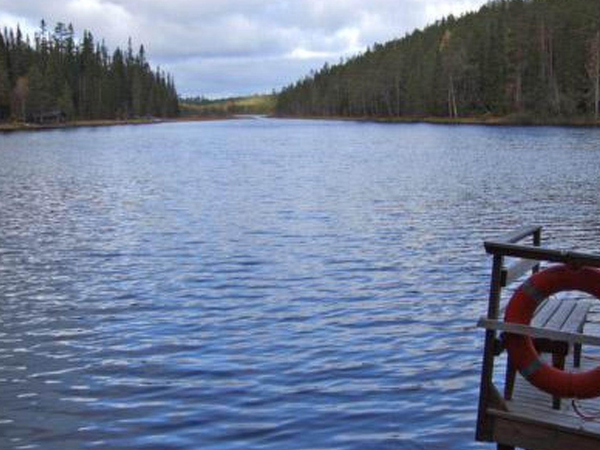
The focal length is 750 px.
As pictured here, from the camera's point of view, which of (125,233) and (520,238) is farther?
(125,233)

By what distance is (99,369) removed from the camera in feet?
39.6

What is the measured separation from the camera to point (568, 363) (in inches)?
372

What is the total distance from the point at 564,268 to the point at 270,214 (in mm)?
24141

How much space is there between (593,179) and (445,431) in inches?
1436

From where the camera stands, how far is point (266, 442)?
30.2ft

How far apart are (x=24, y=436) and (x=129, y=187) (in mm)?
34944

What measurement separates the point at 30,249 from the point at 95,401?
1392cm

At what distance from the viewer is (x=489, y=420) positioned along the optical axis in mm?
7424

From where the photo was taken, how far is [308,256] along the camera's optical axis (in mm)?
21485

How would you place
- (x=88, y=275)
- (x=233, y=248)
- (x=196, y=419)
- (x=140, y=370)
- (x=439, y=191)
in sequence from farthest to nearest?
(x=439, y=191), (x=233, y=248), (x=88, y=275), (x=140, y=370), (x=196, y=419)

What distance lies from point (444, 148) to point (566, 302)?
65.8 metres

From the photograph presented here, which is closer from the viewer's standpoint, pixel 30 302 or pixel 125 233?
pixel 30 302

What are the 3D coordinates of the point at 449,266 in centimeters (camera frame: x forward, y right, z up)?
(2003, 399, -110)

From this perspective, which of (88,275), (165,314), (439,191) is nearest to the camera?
(165,314)

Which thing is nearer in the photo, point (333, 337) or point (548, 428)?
point (548, 428)

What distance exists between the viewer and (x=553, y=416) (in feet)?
23.9

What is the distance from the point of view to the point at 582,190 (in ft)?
125

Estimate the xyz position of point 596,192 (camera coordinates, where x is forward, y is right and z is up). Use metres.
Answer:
(36.80, 14.54, 1.57)

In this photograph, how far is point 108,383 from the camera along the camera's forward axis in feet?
37.3

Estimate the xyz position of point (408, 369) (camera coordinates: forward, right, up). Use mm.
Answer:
(11857, 1712, -2268)

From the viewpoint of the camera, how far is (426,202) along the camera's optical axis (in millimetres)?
34225

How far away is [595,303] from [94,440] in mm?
10579
